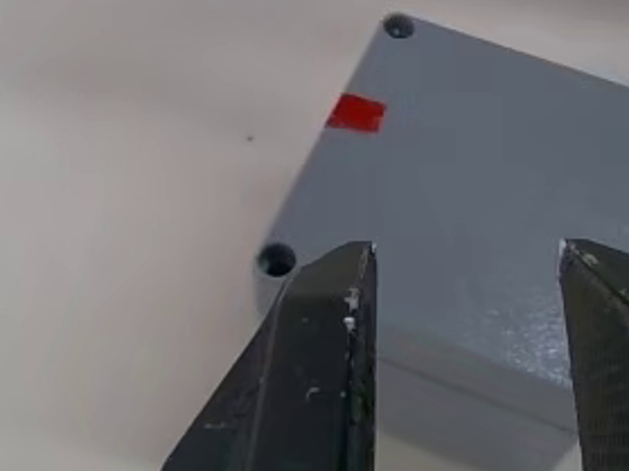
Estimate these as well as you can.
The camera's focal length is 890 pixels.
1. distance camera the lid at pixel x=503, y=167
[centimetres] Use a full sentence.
The depth of the lid at pixel x=503, y=167 is 17.7 cm.
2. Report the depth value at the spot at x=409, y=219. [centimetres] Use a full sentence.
The distance from the camera to the spot at x=409, y=219 is 16.9 cm.
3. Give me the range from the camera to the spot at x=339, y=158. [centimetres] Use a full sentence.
The z-distance from the camera to the spot at x=339, y=158 is 17.7 cm.
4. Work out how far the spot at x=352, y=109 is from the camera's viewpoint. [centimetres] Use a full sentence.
The picture puts the spot at x=352, y=109 at a depth of 18.5 cm.
